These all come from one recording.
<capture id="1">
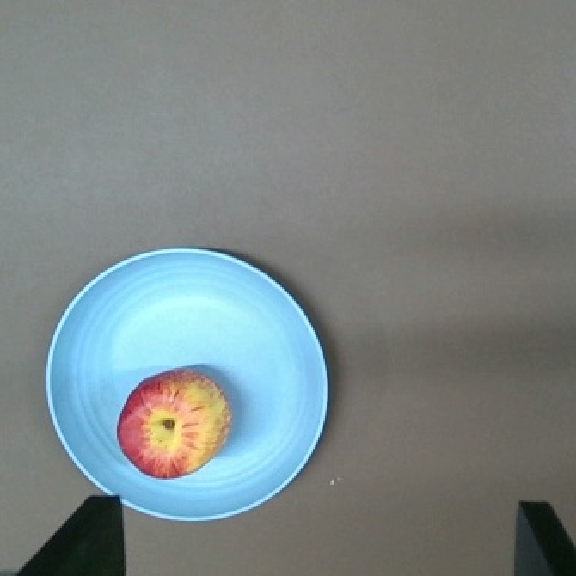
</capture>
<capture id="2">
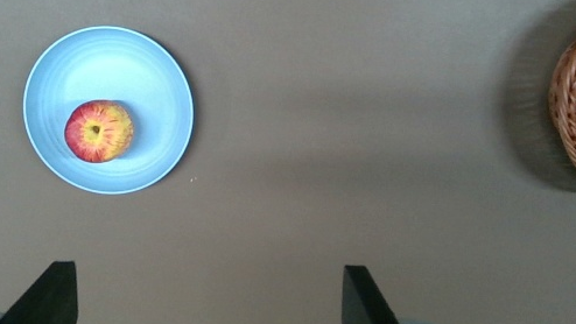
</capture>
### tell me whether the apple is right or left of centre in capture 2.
Left

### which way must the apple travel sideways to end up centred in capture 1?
Right

